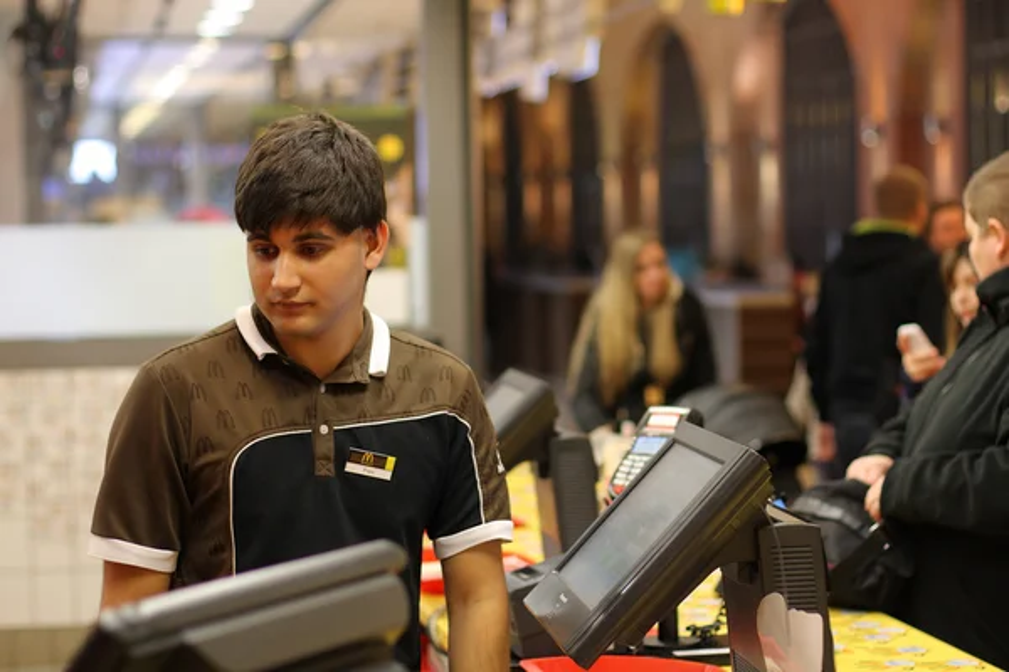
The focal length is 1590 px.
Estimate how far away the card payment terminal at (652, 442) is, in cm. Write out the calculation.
Endpoints: (605, 499), (703, 419)
Physical span ≈ 22.8 cm
Span in the image = √((703 - 605)² + (499 - 419)²) = 127 px
Depth = focal length · physical span / span in the image = 1590 · 22.8 / 127 = 285.4 cm
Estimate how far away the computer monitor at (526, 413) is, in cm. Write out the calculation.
Endpoints: (509, 368), (509, 470)
Physical span ≈ 21.9 cm
Span in the image = 470 - 368 = 102 px
Depth = focal length · physical span / span in the image = 1590 · 21.9 / 102 = 341.4 cm
